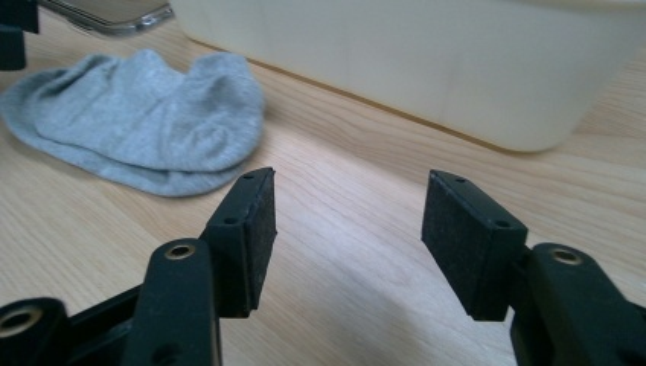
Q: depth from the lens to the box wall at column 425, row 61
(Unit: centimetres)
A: 15.3cm.
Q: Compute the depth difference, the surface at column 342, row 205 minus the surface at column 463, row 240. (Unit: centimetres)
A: 7.0cm.
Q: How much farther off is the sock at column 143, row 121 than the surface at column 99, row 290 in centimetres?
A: 4.7cm.
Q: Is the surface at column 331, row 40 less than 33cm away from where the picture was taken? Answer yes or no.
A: Yes.
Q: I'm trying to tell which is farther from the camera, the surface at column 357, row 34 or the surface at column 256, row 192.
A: The surface at column 357, row 34.
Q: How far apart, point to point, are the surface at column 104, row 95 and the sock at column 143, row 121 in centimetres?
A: 4.4cm.
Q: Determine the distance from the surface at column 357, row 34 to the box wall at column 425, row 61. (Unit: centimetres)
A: 3.7cm.
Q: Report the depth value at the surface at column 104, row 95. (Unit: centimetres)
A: 20.1cm.
